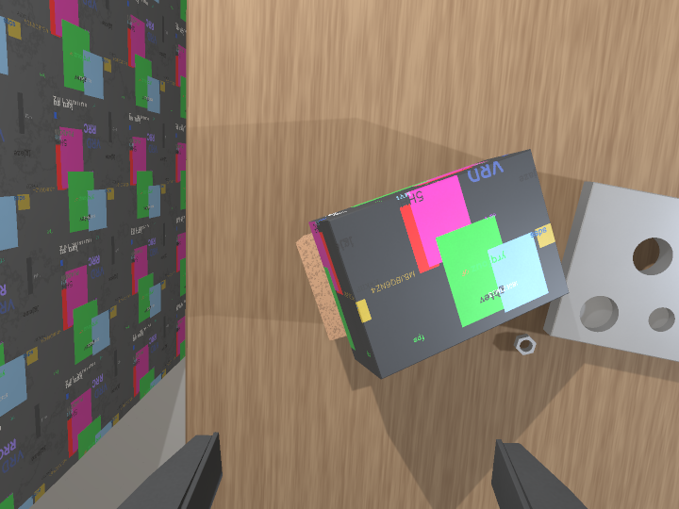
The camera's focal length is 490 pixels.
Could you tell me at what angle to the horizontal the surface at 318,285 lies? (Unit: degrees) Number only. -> 0
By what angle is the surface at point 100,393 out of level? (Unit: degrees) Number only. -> 90
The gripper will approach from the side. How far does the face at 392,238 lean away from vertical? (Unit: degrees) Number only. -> 68
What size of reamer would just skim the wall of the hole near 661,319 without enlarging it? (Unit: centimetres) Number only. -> 1.3
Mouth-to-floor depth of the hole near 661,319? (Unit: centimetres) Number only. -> 0.6
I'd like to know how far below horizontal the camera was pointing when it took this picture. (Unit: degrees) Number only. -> 79
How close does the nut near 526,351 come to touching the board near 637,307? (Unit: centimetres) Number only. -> 0.8
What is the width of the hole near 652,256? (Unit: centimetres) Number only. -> 1.9
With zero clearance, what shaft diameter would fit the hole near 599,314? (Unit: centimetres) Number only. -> 1.9
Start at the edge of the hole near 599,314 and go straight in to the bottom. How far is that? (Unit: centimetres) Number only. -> 0.7
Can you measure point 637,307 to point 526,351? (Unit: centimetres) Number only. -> 5.9
